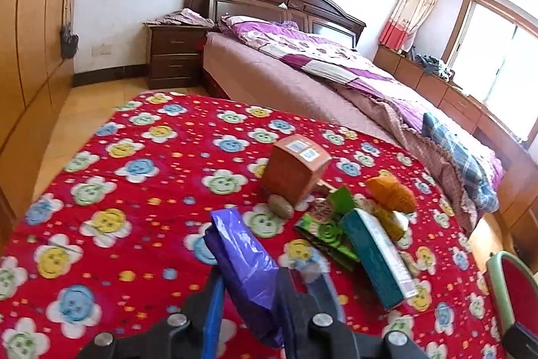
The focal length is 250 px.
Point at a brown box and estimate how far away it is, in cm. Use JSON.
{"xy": [295, 173], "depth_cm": 21.1}
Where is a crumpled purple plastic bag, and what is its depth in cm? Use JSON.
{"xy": [244, 262], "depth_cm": 11.3}
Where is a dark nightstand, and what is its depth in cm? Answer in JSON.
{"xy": [171, 54], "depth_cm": 148.0}
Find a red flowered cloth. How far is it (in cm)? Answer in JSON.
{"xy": [95, 193], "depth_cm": 19.0}
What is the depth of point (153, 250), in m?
0.172
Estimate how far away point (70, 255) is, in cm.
14.7
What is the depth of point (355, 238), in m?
0.195
